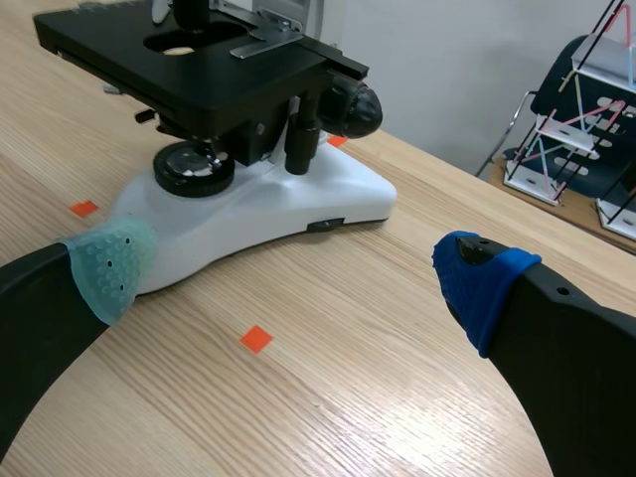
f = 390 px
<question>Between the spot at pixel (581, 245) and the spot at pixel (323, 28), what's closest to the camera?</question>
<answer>Between the spot at pixel (323, 28) and the spot at pixel (581, 245), the nearer to the camera turns out to be the spot at pixel (323, 28).</answer>
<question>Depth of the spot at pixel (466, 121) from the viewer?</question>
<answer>The depth of the spot at pixel (466, 121) is 1404 millimeters.</answer>
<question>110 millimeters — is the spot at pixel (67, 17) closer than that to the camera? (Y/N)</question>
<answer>N</answer>
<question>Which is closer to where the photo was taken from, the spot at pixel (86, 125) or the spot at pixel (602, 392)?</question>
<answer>Out of the spot at pixel (86, 125) and the spot at pixel (602, 392), closest to the camera is the spot at pixel (602, 392).</answer>
